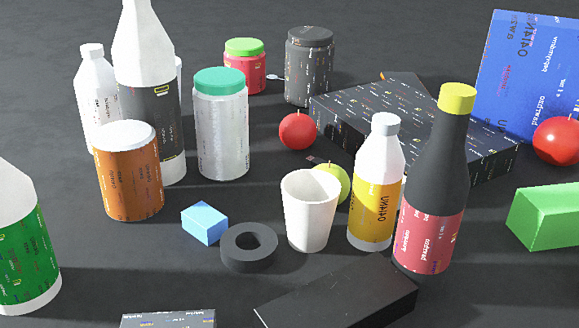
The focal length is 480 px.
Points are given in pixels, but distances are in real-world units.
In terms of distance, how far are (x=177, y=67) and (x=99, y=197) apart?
0.238 metres

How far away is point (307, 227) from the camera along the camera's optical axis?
21.32 inches

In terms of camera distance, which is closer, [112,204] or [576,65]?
[112,204]

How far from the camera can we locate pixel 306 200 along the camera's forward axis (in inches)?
23.21

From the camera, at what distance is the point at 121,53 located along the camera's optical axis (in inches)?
22.64

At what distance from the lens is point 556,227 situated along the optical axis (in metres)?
0.565

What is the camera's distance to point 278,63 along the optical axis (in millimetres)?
1088

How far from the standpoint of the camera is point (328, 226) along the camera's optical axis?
55.4 cm

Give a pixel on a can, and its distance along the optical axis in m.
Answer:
(128, 170), 0.564 m

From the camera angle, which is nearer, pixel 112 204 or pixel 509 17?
pixel 112 204

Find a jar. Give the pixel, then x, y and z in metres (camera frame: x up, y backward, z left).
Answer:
[308, 64], at (0.175, -0.842, -0.034)

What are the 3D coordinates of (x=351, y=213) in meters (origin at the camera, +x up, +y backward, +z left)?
(-0.058, -0.566, -0.073)

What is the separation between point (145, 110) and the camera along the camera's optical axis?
60.9 cm

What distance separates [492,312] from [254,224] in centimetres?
27.9

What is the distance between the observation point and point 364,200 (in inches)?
21.23

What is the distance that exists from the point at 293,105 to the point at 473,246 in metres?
0.435

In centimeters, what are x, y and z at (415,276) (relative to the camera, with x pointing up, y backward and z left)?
(-11.5, -49.4, -12.9)

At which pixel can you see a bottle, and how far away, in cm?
(96, 90), 67.8 cm

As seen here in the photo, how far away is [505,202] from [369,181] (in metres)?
0.257
